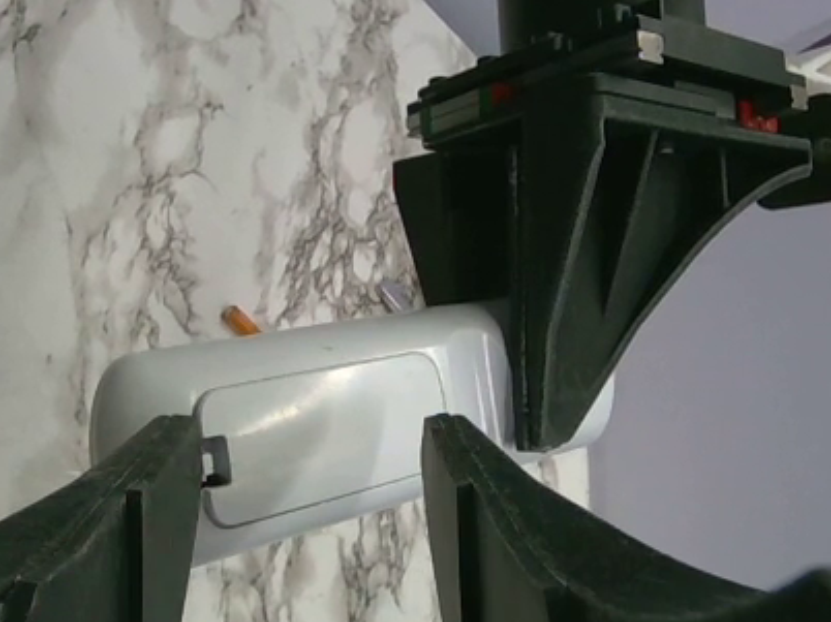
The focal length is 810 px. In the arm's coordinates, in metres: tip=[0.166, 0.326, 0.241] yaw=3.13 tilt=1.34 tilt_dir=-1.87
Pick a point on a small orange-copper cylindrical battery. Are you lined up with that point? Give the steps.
Small orange-copper cylindrical battery: at (236, 313)
Where the gripper would land if lowered vertically: (251, 445)
Gap right in the image ≈ 0.182 m
Gap up in the image ≈ 0.127 m
Image right, in the arm's axes = (cos(yaw), sin(yaw)) = (cos(3.13), sin(3.13)) = (-1.000, 0.012)
Image up, in the arm's axes = (-sin(yaw), cos(yaw)) = (-0.012, -1.000)
Move = gap right · image right + gap up · image up = 0.182 · (-1.000, 0.012) + 0.127 · (-0.012, -1.000) = (-0.184, -0.125) m
New position = tip + move = (0.166, 0.326) + (-0.184, -0.125) = (-0.018, 0.201) m
Length of the move = √((-0.184)² + (-0.125)²) = 0.222 m
Lined up (within 0.02 m)? 0.222 ≥ 0.02, so no
